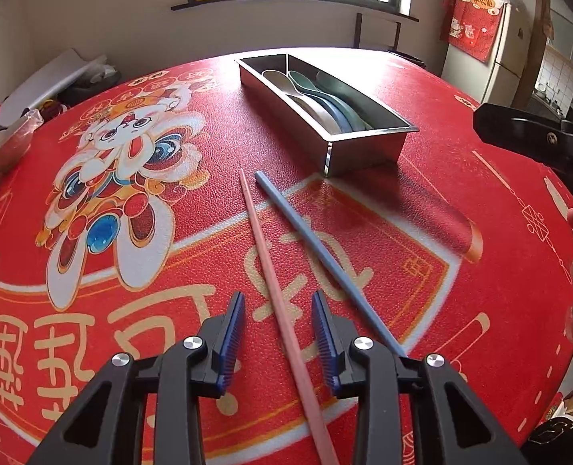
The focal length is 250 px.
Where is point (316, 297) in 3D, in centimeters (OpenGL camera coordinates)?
(1.4, -3.1, -11.4)

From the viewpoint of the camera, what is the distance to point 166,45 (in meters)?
0.832

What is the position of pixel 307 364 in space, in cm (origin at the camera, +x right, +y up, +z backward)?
(1.1, -6.6, -11.0)

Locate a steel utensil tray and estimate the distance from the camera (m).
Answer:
(367,150), 0.181 m

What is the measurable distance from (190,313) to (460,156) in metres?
0.312

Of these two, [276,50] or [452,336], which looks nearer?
[452,336]

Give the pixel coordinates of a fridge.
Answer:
(506, 45)

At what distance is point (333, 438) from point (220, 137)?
0.844 feet

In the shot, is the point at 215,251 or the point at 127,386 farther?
the point at 215,251

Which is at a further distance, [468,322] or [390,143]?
[390,143]

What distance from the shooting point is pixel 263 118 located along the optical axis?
0.254 meters

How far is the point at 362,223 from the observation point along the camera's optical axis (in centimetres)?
16.4

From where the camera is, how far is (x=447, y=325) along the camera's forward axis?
0.119 metres

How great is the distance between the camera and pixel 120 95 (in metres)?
0.363

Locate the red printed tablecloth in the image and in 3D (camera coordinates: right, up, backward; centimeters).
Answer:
[459,208], at (15.2, 2.1, -17.7)

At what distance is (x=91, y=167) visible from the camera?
211 millimetres

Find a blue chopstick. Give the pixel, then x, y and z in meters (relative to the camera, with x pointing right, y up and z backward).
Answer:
(319, 252), at (0.019, -0.012, -0.144)

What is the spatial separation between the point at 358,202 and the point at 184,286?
0.133 m

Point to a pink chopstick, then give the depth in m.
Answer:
(267,256), 0.145 m

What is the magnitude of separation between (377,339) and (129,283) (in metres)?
0.152

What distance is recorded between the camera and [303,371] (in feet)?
0.353

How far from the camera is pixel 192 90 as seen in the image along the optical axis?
32.3 cm
